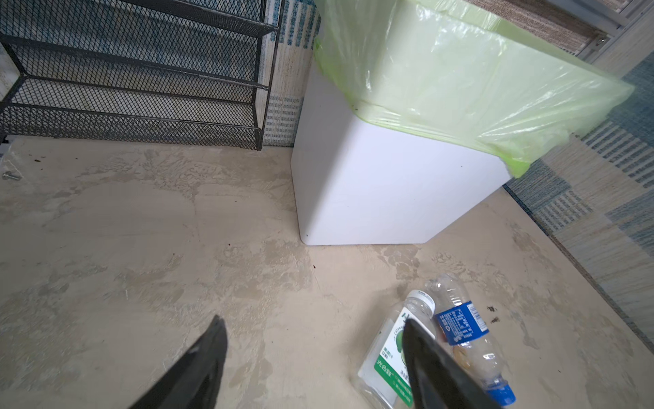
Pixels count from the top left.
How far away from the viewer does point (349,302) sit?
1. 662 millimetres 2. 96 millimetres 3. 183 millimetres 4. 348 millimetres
4. 348 millimetres
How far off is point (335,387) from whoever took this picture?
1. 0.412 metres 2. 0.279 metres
2. 0.279 metres
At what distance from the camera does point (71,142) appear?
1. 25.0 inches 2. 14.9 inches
2. 14.9 inches
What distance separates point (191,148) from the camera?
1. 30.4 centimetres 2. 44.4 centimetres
2. 44.4 centimetres
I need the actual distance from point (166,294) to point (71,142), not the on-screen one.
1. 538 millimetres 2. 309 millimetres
2. 309 millimetres
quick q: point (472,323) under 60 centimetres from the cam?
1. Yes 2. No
1. Yes
